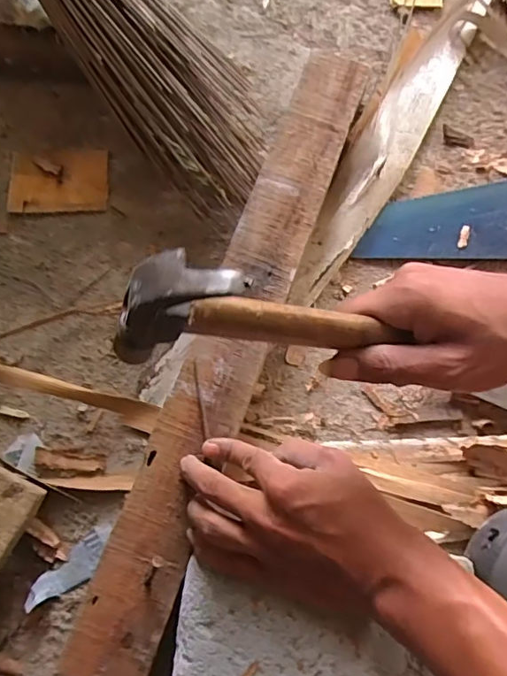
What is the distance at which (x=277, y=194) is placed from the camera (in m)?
0.458

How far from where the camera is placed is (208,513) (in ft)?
1.102

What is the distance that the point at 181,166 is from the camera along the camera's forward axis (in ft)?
1.452

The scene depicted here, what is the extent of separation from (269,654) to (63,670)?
13.8 cm

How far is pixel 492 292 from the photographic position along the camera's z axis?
285 mm

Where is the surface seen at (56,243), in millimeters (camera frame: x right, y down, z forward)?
(-180, -86, 482)

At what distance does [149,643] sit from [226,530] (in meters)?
0.104

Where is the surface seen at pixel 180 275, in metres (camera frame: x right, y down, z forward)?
(-0.031, -0.026, 0.223)

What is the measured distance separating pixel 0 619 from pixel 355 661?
257mm

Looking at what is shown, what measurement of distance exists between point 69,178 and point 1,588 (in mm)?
355

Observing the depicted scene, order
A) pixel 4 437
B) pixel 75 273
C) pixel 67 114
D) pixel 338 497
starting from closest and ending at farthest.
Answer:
1. pixel 338 497
2. pixel 4 437
3. pixel 75 273
4. pixel 67 114

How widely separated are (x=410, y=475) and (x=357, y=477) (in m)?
0.105

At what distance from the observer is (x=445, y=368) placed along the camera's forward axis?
10.95 inches

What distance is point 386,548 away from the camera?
0.304 meters

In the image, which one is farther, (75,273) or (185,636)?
(75,273)

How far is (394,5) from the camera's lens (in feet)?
1.879

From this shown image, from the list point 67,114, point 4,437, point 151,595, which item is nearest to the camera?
point 151,595

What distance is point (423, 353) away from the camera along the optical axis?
283 millimetres

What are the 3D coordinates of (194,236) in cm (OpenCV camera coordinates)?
(-5.5, -9.3, 48.7)

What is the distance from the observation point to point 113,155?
51.0 cm

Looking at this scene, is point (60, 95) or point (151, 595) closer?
point (151, 595)

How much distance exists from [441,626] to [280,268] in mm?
273

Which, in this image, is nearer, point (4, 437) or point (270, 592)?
point (270, 592)
